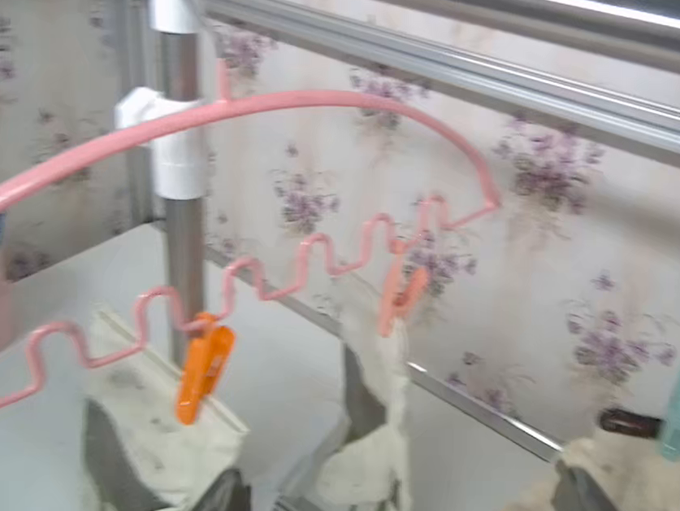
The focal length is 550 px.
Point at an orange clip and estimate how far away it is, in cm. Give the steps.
Position in the image: (212, 345)
Opposite edges: (187, 425), (216, 327)
Size in pixels = sqrt((216 - 187)**2 + (425 - 327)**2) = 102 px
Physical size ~ 6.1 cm
Depth = focal length * physical size / size in pixels = 550 * 6.1 / 102 = 32.9 cm
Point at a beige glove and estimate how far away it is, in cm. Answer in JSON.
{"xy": [645, 481], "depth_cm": 34.6}
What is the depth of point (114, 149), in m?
0.235
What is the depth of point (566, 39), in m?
0.174
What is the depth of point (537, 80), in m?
0.525
